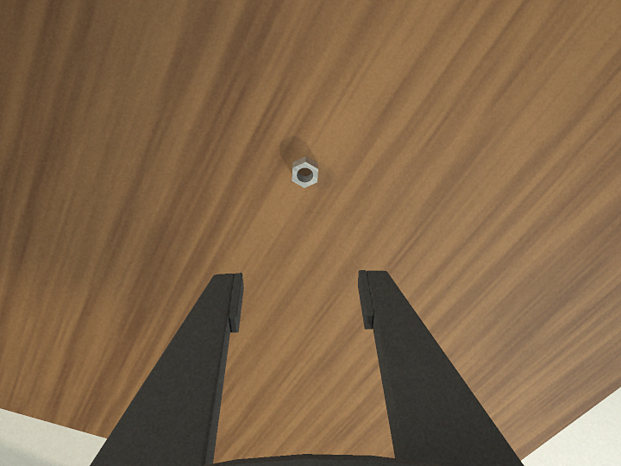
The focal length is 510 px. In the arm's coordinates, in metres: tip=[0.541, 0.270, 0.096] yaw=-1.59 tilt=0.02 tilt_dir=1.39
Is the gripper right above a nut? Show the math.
Nut: at (308, 179)
Where the gripper would land: (302, 165)
Error right in the image ≈ 0.002 m
Error up in the image ≈ -0.007 m
Image right, in the arm's axes = (cos(yaw), sin(yaw)) = (cos(-1.59), sin(-1.59)) = (-0.019, -1.000)
Image up, in the arm's axes = (-sin(yaw), cos(yaw)) = (1.000, -0.019)
Move = error right * image right + error up * image up = 0.002 * (-0.019, -1.000) + (-0.007) * (1.000, -0.019) = (-0.007, -0.002) m
Target = tip + move = (0.541, 0.270) + (-0.007, -0.002) = (0.534, 0.268) m
Distance to move = sqrt((-0.007)^2 + (-0.002)^2) = 0.007 m
Lined up (within 0.02 m)? 0.007 < 0.02, so yes
